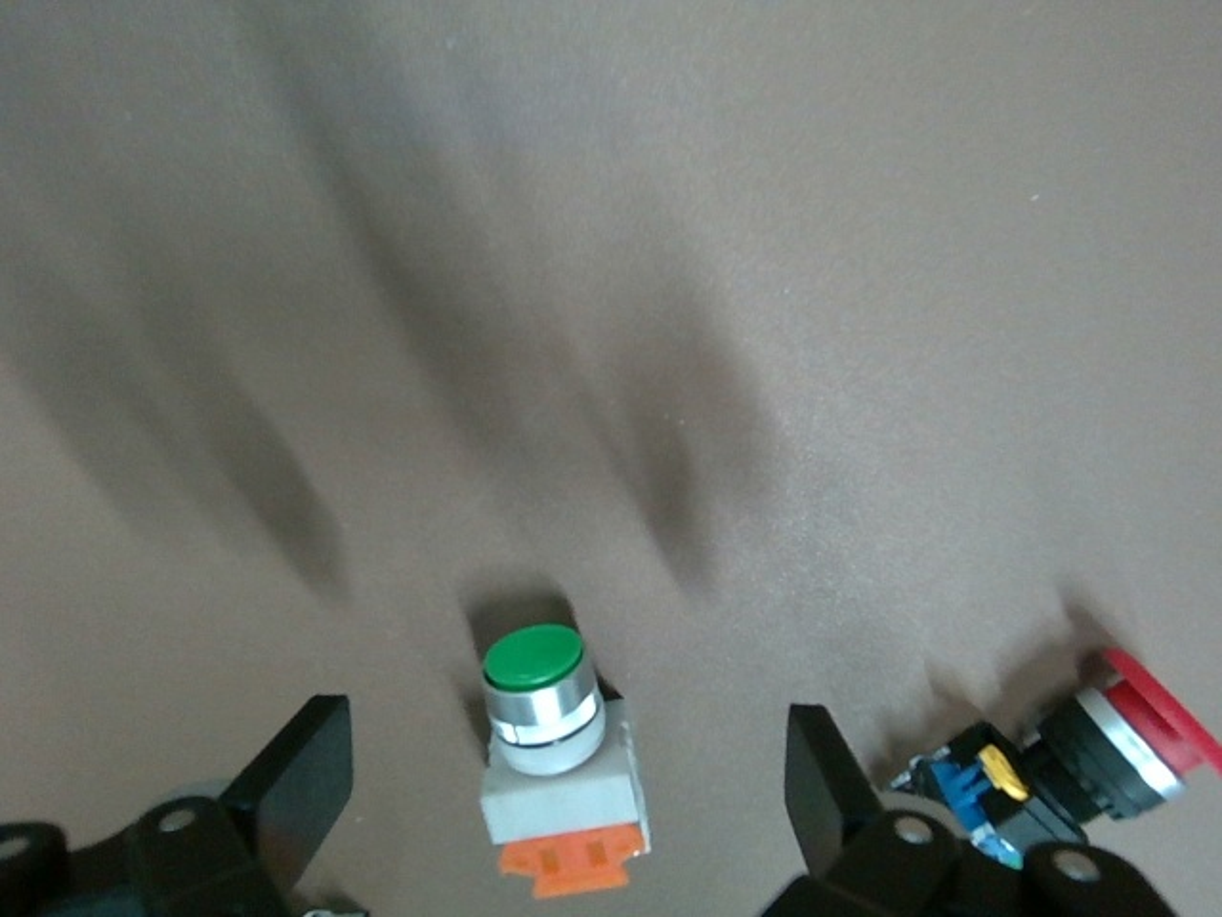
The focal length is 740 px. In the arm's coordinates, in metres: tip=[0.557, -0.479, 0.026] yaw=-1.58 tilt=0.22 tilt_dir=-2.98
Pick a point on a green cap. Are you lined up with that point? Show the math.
Green cap: at (533, 658)
Going straight down, the gripper lands at: (571, 726)
Error right in the image ≈ -0.008 m
Error up in the image ≈ 0.013 m
Image right, in the arm's axes = (cos(yaw), sin(yaw)) = (cos(-1.58), sin(-1.58)) = (-0.009, -1.000)
Image up, in the arm's axes = (-sin(yaw), cos(yaw)) = (1.000, -0.009)
Move = error right × image right + error up × image up = -0.008 × (-0.009, -1.000) + 0.013 × (1.000, -0.009) = (0.013, 0.008) m
Goal = tip + move = (0.557, -0.479) + (0.013, 0.008) = (0.570, -0.471) m
Length of the move = √(0.013² + 0.008²) = 0.015 m
Lined up (within 0.02 m)? 0.015 < 0.02, so yes
